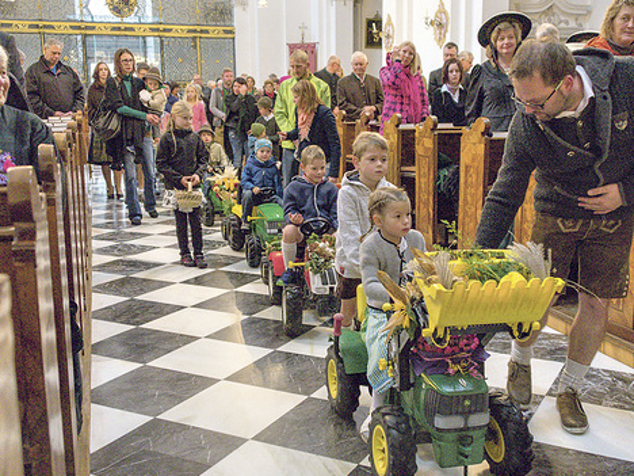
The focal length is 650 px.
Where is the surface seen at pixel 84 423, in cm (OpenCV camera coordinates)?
(-86, 69, 239)

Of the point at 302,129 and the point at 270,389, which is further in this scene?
the point at 302,129

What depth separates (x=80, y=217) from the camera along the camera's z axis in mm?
3442

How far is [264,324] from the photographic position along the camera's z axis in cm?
385

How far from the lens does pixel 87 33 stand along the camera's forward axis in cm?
1812

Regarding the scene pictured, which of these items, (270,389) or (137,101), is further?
(137,101)

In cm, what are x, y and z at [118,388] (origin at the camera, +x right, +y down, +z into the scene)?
(-91, 69, 295)

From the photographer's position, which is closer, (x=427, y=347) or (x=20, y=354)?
(x=20, y=354)

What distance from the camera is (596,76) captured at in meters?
2.30

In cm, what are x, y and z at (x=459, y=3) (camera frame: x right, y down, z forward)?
(205, -336, 941)

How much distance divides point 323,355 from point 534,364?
1.03 meters

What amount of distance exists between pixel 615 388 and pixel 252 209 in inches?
125

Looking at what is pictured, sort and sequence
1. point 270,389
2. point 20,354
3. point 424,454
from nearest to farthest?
point 20,354
point 424,454
point 270,389

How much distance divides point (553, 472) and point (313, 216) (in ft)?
7.24

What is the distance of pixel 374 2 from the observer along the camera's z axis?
16.6 m

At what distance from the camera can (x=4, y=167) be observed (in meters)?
2.50

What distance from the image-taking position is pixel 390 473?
2005 mm

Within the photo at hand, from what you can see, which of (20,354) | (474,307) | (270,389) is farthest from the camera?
(270,389)

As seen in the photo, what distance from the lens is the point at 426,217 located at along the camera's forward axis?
16.5 feet

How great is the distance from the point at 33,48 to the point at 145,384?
57.0 ft

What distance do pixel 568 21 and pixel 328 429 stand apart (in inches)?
365

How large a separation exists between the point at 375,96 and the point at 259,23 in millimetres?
11409

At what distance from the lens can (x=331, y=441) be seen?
243 centimetres
